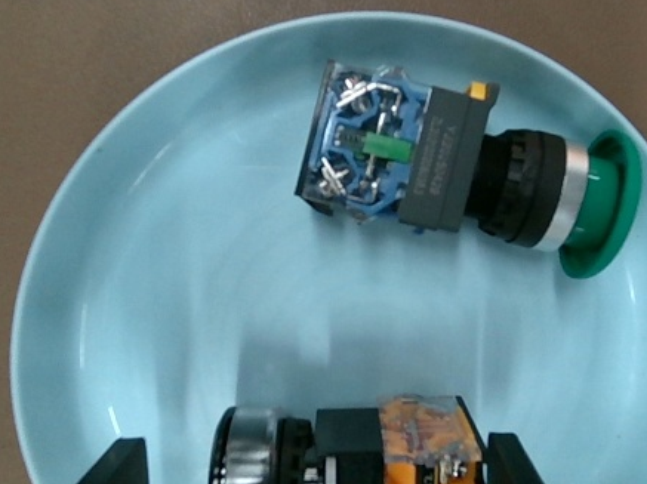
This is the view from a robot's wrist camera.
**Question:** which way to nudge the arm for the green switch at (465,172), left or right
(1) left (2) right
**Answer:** 2

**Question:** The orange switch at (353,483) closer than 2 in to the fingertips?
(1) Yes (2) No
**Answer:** 1

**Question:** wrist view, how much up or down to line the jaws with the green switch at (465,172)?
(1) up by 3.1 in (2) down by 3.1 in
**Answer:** 1

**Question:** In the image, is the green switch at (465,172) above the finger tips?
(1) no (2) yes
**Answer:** 2

